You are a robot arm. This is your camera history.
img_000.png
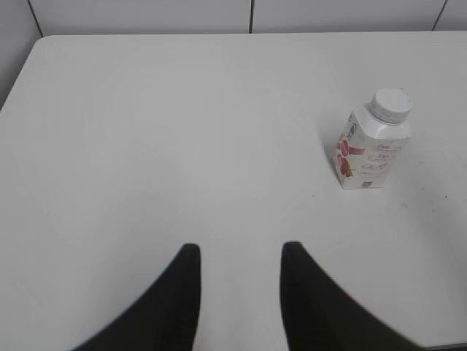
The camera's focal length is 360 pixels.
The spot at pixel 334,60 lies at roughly 61.9 centimeters from the camera.
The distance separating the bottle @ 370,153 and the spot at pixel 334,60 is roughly 28.7 centimeters.
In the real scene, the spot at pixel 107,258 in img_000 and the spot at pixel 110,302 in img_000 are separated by 4.7 centimeters, point to point.
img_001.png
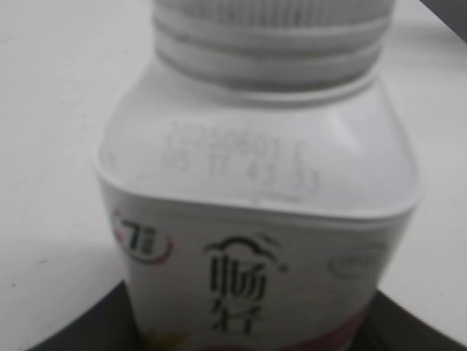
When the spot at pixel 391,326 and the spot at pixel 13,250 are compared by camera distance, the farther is the spot at pixel 13,250.
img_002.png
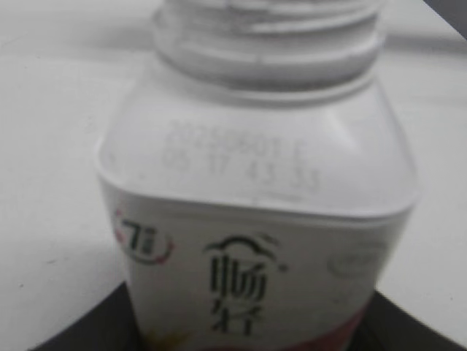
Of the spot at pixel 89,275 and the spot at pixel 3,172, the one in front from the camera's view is the spot at pixel 89,275.
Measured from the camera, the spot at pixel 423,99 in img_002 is 26.6 centimeters away.
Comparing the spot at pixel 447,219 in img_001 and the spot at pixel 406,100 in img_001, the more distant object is the spot at pixel 406,100 in img_001.
